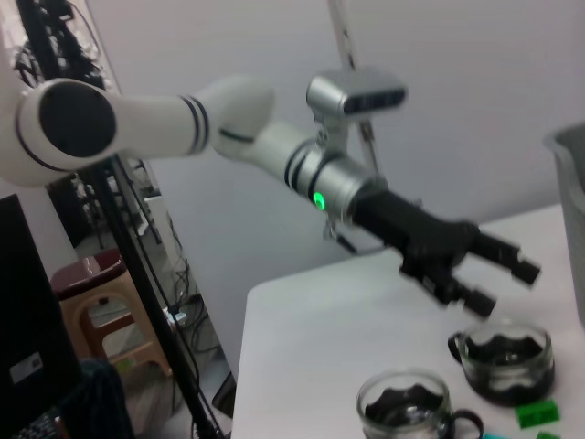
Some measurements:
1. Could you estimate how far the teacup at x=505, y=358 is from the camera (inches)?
19.1 in
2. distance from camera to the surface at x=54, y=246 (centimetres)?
310.6 cm
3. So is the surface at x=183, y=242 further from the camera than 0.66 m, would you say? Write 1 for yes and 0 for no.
1
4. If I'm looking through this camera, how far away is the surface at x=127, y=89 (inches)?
29.8 in
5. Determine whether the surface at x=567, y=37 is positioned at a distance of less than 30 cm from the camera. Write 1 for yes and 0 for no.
0
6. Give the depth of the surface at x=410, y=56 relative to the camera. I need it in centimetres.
73.0 cm
